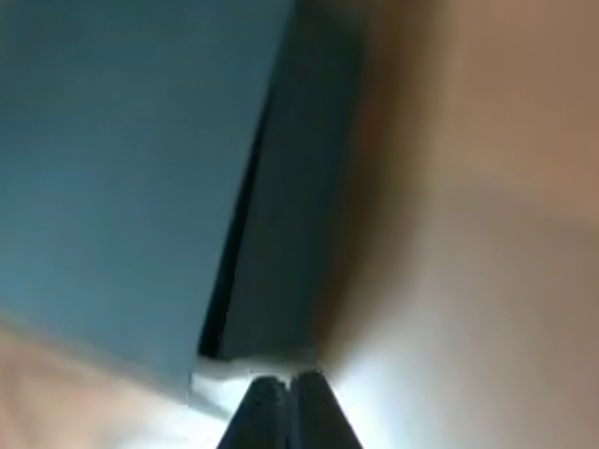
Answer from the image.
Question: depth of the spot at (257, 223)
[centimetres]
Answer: Approx. 28.4 cm.

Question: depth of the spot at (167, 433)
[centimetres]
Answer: Approx. 38.3 cm.

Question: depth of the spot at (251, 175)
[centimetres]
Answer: Approx. 27.0 cm.

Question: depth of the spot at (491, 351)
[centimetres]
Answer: Approx. 30.6 cm.

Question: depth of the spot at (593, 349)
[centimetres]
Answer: Approx. 28.7 cm.

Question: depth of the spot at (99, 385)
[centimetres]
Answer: Approx. 40.8 cm.

